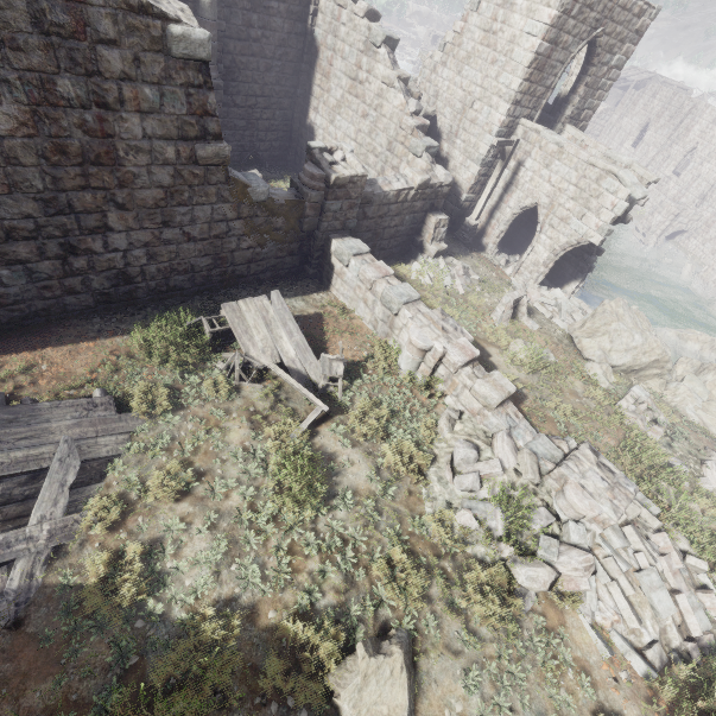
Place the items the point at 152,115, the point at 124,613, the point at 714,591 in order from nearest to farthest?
the point at 124,613
the point at 152,115
the point at 714,591

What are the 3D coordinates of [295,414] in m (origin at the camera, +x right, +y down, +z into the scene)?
(-1.39, 1.24, 8.36)

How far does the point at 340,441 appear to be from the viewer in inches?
318

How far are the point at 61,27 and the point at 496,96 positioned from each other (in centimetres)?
1542

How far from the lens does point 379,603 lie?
6.05 meters

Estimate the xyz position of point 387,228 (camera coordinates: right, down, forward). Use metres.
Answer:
(1.07, -4.69, 13.65)

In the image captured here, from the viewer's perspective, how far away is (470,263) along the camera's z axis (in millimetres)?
16670

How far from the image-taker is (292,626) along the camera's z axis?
5422 mm

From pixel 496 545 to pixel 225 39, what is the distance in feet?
63.0

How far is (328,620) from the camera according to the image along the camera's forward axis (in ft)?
18.3

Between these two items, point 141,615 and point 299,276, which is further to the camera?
point 299,276

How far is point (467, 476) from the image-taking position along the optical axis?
7616 millimetres

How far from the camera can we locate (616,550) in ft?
24.1

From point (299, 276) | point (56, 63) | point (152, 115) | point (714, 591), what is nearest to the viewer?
point (56, 63)

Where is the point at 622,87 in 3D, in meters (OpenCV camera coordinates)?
(40.19, -41.16, 57.27)

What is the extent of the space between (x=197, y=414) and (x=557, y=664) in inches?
299

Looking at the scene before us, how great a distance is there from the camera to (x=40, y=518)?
220 inches

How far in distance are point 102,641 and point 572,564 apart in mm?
7382

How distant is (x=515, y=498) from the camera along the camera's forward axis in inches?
293

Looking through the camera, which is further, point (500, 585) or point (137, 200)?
point (137, 200)

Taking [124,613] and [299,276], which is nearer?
[124,613]

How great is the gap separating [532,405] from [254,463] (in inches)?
290

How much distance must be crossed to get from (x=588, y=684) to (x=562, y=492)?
2.94 m
